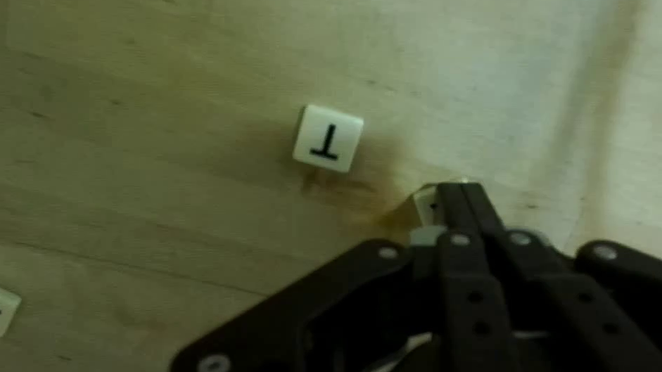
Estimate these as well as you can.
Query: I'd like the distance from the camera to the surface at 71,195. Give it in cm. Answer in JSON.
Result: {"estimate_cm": 17.9}
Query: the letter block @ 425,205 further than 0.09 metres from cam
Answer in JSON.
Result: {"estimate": true}
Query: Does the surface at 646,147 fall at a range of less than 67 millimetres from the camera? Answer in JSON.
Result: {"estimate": false}
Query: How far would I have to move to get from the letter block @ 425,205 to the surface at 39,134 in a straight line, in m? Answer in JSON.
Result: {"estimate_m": 0.127}
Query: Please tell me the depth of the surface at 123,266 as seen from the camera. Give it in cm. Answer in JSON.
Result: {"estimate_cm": 19.0}
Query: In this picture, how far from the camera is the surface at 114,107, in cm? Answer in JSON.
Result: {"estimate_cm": 16.5}
